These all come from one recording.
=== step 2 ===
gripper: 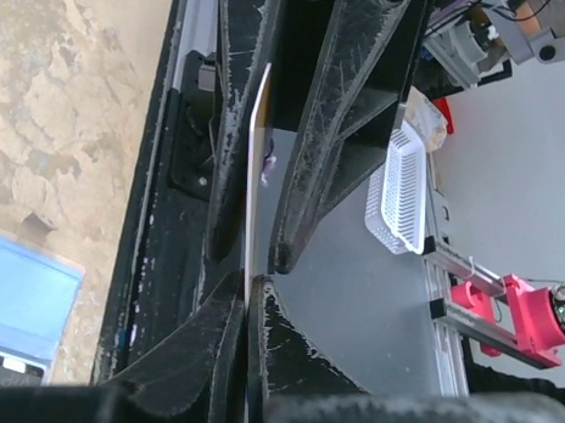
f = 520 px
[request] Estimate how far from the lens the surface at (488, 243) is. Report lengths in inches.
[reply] ~100.9 inches
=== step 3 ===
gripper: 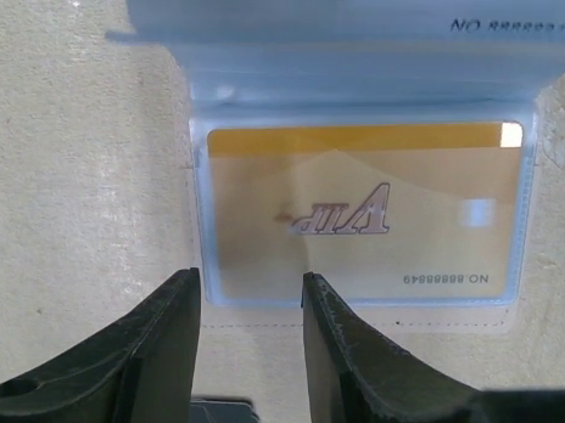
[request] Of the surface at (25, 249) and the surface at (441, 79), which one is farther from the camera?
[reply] The surface at (25, 249)
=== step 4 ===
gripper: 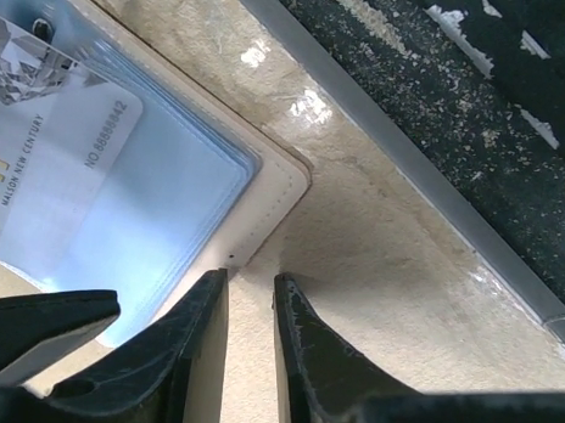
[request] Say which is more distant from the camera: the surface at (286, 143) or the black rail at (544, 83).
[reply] The surface at (286, 143)
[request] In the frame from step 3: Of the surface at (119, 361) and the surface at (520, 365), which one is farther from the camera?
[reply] The surface at (520, 365)
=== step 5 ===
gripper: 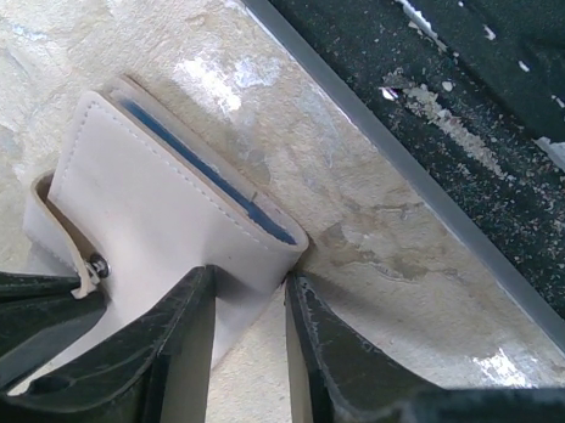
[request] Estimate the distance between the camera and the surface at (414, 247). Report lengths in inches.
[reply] ~5.3 inches
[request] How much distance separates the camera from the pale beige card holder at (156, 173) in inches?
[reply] ~5.8 inches
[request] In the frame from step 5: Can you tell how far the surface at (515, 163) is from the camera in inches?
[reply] ~4.7 inches
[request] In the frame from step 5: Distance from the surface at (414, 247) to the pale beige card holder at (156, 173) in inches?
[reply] ~2.9 inches
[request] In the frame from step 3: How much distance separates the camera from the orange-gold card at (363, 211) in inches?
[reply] ~5.9 inches
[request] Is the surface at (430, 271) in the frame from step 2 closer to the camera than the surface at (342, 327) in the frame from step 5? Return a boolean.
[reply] False
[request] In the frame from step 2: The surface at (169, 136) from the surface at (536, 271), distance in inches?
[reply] ~88.8 inches
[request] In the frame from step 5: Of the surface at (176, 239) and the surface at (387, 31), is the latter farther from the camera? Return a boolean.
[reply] False
